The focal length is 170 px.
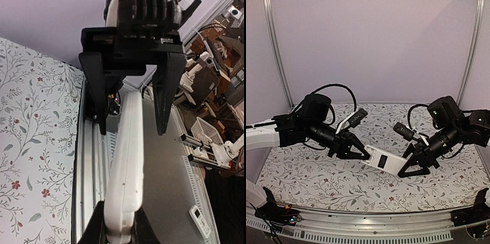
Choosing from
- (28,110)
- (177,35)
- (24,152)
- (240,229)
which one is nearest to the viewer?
(177,35)

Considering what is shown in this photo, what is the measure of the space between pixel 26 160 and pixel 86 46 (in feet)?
0.93

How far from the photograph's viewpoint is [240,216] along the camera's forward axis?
0.72 meters

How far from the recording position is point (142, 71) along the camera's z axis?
0.20 m

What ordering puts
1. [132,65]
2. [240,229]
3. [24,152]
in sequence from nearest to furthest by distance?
[132,65]
[24,152]
[240,229]

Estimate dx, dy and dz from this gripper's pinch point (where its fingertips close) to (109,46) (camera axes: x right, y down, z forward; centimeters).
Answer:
(-1.1, -12.6, 6.6)

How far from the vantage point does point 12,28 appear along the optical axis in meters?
0.50

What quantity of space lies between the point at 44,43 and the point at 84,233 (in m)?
0.68

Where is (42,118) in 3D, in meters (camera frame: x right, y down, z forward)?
(-0.204, -0.009, 0.411)

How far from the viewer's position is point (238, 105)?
315.3 cm

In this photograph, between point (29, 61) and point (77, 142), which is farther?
point (29, 61)

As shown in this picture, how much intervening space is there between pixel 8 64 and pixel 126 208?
0.55m

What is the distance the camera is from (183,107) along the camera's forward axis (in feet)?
6.17

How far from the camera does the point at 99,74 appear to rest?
0.15 meters

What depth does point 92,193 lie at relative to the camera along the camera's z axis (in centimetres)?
37.1

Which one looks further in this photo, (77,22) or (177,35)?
(77,22)

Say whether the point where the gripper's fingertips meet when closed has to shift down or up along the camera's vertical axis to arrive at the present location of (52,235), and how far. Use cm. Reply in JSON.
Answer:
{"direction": "down", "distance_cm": 16.4}

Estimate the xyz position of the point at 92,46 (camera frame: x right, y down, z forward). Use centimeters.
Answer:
(-2.9, -7.4, 15.7)

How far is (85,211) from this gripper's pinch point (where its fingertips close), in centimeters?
28.9

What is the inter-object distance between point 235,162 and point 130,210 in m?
1.00

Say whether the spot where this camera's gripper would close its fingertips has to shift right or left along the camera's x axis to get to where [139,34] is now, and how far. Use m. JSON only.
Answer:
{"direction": "right", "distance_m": 0.019}

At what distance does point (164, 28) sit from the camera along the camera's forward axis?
0.10 m

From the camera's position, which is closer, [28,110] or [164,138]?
[28,110]

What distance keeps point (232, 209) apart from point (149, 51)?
0.99 meters

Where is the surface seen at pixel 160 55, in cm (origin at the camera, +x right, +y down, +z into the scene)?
(3.8, -6.5, 15.9)

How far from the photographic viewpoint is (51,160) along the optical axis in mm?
362

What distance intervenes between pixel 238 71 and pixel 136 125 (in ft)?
15.59
